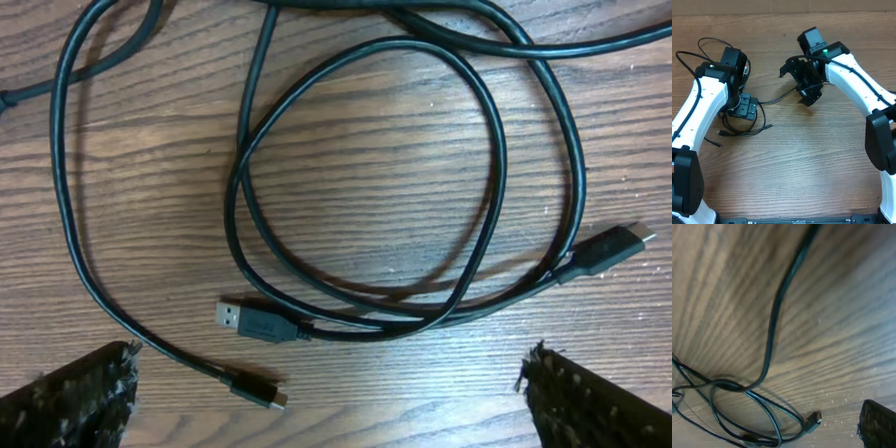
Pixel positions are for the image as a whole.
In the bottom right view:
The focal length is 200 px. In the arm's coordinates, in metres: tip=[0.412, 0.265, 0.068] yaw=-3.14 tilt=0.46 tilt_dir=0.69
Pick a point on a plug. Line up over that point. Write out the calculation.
Plug: pixel (812, 422)
Going straight down, the gripper lands at: (800, 320)
Offset right in the picture ≈ 0.030 m
Offset up in the picture ≈ -0.122 m
Picture right, in the arm's axes = (cos(yaw), sin(yaw)) = (cos(-3.14), sin(-3.14)) = (-1.000, -0.002)
Picture up, in the arm's axes = (-sin(yaw), cos(yaw)) = (0.002, -1.000)
Move = offset right · picture right + offset up · picture up = 0.030 · (-1.000, -0.002) + (-0.122) · (0.002, -1.000) = (-0.030, 0.122) m
New position = tip + move = (0.412, 0.265) + (-0.030, 0.122) = (0.382, 0.387) m
Distance to move = √((-0.030)² + 0.122²) = 0.126 m
Lined up to begin with (within 0.02 m)? 0.126 ≥ 0.02, so no
